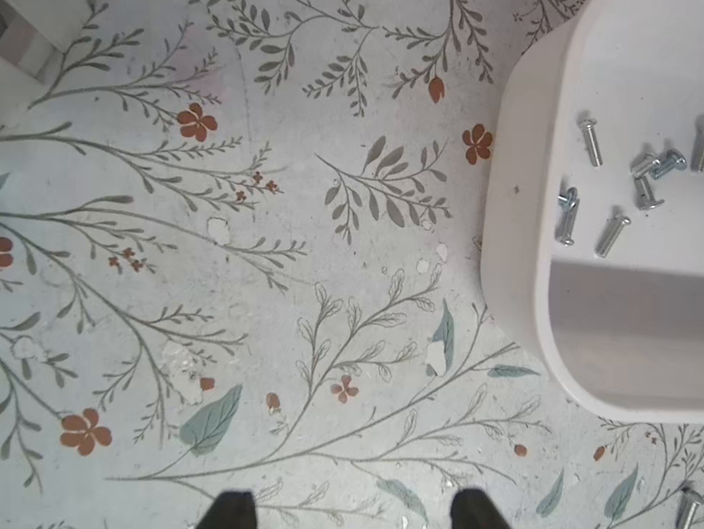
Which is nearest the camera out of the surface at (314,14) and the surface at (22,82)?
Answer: surface at (22,82)
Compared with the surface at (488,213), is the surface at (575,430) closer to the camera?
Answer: no
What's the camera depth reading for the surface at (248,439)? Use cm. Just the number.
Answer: 22.2
